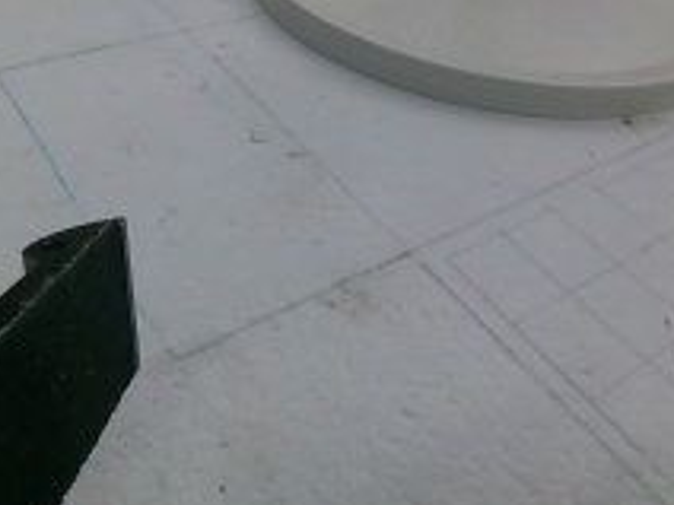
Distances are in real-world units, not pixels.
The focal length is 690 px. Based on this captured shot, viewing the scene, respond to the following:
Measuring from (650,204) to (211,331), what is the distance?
0.131 meters

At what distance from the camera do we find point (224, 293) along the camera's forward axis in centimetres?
16.1

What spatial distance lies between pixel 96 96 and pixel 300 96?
0.207 feet

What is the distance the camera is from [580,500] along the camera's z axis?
0.436 ft

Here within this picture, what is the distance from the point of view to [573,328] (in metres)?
0.163

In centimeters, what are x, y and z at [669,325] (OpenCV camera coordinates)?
(8.0, 1.8, 16.7)

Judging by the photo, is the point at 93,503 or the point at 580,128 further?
the point at 580,128

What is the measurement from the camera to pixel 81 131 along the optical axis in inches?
7.80

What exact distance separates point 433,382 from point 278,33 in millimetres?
154

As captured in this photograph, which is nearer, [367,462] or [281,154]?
[367,462]

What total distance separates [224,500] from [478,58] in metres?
0.163

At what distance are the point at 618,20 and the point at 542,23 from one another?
0.109 ft

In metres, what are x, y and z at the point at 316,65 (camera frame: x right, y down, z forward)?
(-0.007, -0.065, 0.237)

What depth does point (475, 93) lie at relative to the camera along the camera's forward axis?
22.4cm

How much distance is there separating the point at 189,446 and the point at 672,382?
10.6 centimetres

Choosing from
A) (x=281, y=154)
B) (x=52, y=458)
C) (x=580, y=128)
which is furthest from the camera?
(x=580, y=128)

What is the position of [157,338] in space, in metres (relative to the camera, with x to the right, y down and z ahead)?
(-0.039, 0.018, 0.150)

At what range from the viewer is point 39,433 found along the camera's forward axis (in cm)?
7.4

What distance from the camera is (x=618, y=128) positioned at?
0.227 meters

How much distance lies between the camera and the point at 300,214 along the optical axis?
18.2cm

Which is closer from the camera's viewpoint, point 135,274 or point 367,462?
point 367,462

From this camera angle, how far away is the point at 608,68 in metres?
0.233

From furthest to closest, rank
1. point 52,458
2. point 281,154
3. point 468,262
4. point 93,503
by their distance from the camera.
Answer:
point 281,154
point 468,262
point 93,503
point 52,458
